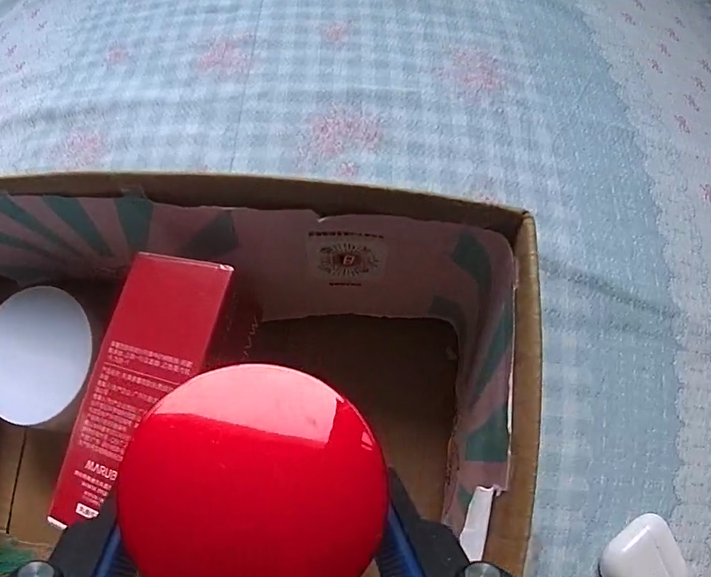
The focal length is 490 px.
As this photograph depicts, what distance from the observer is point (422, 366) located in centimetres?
22.2

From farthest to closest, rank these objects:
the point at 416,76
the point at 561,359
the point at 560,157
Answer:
the point at 416,76, the point at 560,157, the point at 561,359

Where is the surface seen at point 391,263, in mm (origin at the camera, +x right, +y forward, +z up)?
(13, 182, 9)

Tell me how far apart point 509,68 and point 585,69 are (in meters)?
0.064

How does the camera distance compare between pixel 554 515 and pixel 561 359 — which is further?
pixel 561 359

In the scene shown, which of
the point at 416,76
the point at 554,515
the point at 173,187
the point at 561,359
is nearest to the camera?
the point at 173,187

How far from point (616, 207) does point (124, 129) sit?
1.007 ft

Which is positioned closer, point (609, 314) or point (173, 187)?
point (173, 187)

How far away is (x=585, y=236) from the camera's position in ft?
0.828

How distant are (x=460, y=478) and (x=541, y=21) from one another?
33.4cm

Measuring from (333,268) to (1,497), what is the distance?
214 millimetres

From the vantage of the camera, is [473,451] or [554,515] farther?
[554,515]

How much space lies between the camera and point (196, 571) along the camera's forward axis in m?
0.074

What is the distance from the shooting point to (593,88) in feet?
0.971

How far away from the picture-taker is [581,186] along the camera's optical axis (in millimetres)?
265

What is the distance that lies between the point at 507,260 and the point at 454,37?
229 mm

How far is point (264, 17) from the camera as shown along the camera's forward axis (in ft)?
1.052

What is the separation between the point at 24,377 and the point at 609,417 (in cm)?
28.3

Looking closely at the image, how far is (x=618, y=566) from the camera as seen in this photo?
7.26 inches

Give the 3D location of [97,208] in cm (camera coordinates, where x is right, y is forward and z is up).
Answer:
(-9.7, 16.9, 3.3)

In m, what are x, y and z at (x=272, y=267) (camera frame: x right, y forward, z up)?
(-0.031, 0.185, 0.008)

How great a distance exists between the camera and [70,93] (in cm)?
30.0

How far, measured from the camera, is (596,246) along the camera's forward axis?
0.822 feet
